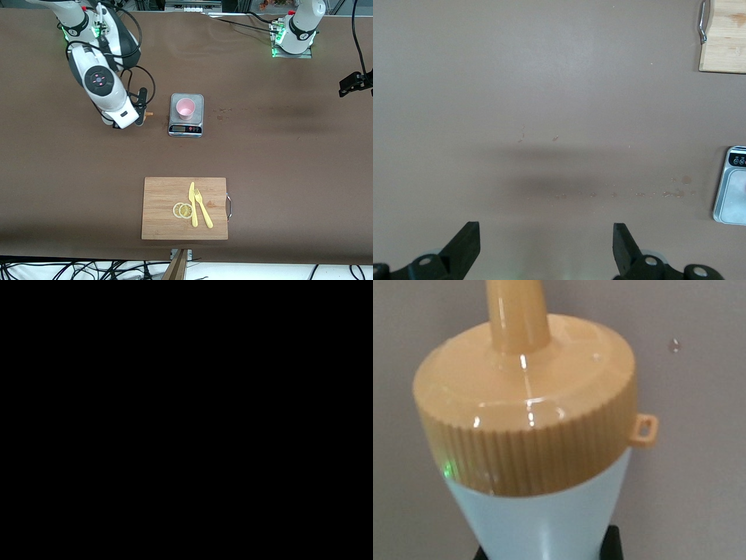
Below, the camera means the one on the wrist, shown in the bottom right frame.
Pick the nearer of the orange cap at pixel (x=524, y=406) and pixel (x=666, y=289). orange cap at pixel (x=524, y=406)
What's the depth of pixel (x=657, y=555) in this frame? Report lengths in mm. 357
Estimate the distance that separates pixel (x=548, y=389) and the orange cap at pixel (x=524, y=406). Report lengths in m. 0.006
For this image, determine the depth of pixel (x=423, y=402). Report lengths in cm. 9.3
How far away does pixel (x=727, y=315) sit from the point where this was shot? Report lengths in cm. 28.8
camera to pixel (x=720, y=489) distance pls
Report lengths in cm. 32.7
